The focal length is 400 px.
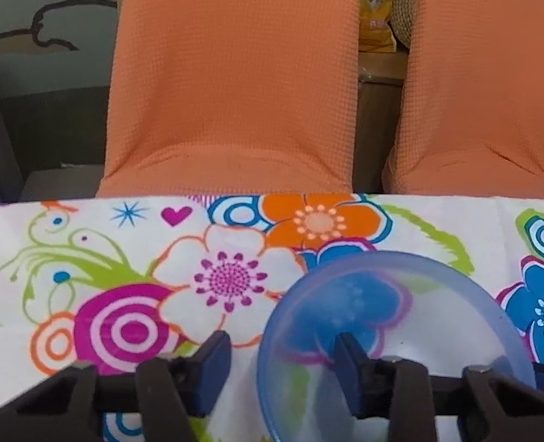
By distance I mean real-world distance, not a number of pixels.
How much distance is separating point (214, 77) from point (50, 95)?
0.84m

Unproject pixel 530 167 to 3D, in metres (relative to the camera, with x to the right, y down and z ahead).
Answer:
(0.530, -0.119, 0.700)

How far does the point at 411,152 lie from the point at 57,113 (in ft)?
3.59

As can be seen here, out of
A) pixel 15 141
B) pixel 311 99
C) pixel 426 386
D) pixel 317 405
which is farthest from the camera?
pixel 15 141

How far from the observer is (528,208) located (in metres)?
0.24

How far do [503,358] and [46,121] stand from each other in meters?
1.39

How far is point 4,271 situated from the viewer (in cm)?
17.7

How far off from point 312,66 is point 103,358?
0.50m

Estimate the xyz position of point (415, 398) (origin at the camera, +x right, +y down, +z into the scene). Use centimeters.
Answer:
(3.1, 3.8, 7.6)

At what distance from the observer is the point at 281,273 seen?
0.631 ft

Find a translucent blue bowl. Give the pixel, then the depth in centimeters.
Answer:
(393,295), 14.6 centimeters

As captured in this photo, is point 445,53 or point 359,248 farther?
point 445,53

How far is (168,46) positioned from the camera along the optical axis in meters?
0.54

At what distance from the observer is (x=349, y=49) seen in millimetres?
531

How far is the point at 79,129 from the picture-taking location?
1.20 m

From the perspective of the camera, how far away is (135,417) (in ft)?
0.45

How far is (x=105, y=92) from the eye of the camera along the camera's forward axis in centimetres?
113.7

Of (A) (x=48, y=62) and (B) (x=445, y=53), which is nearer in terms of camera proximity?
(B) (x=445, y=53)
